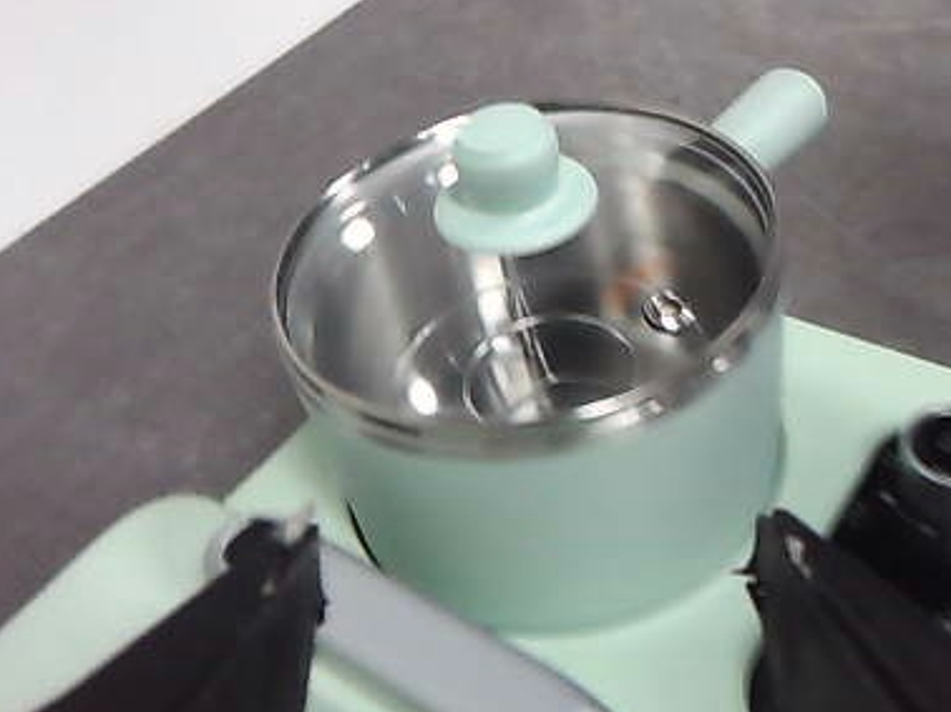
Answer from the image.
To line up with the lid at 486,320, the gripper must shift left.
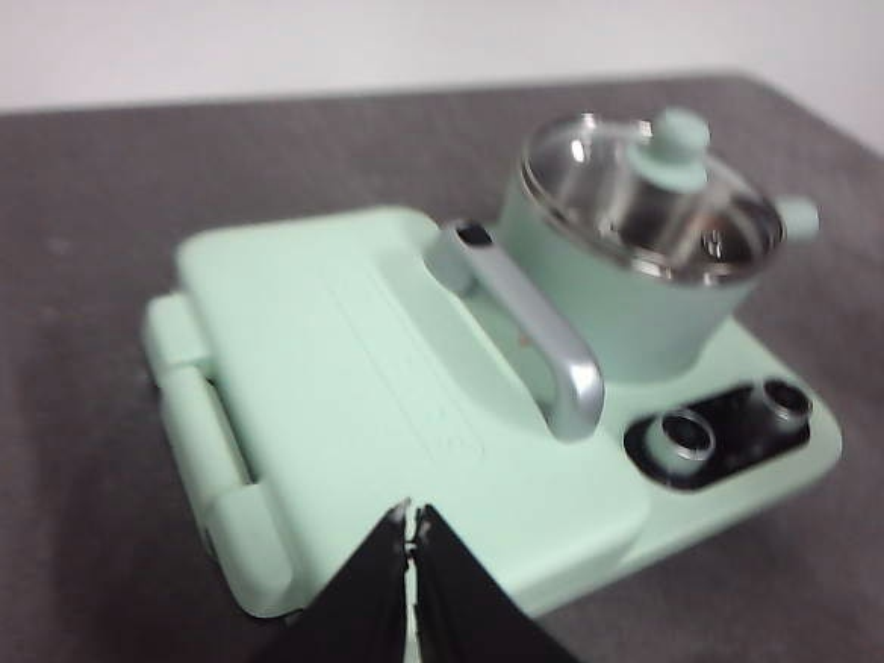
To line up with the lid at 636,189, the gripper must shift right.
